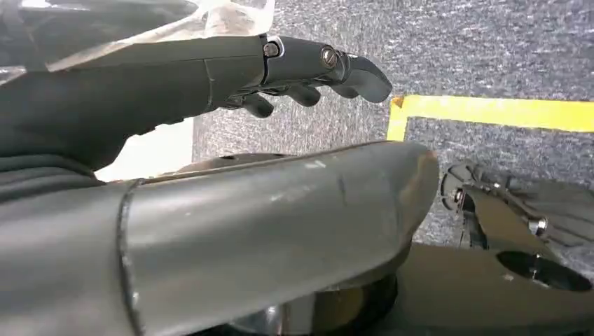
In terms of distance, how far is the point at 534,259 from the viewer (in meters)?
0.208

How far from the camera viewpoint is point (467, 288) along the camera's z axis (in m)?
0.155

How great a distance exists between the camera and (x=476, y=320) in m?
0.128

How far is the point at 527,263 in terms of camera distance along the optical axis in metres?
0.209

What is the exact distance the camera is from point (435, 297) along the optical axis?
0.471ft

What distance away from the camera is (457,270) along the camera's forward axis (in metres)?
0.173

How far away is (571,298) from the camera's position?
158 mm
